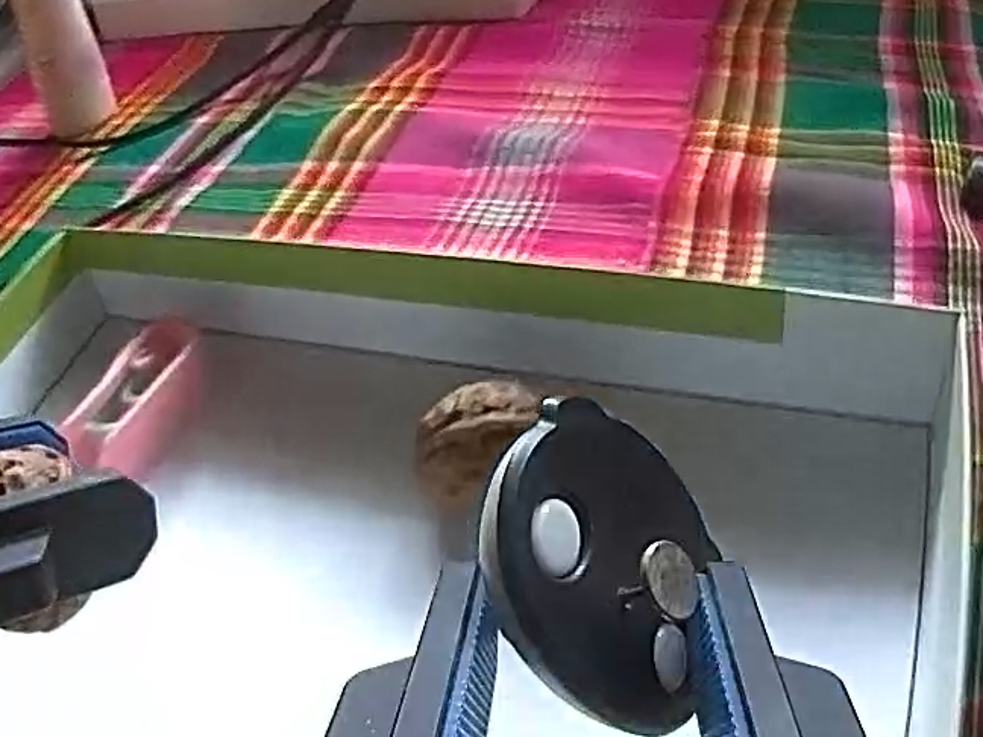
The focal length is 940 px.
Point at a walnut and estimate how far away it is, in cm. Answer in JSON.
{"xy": [483, 416], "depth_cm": 18.6}
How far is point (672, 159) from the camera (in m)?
0.288
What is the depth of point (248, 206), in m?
0.299
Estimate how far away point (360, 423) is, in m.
0.220
